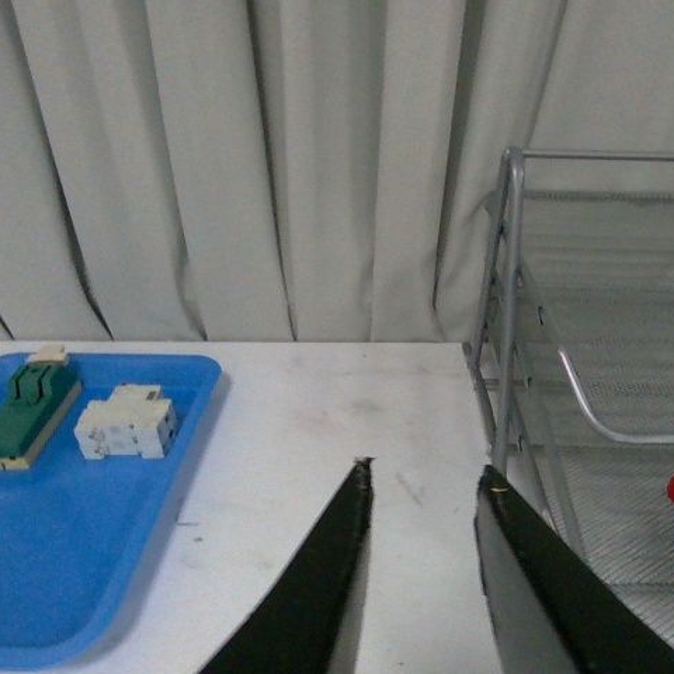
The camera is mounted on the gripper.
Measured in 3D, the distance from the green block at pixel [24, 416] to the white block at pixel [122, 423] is 102 millimetres.
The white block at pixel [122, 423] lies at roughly 494 millimetres from the camera.
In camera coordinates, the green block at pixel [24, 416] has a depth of 513 millimetres.
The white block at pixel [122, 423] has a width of 84 millimetres.
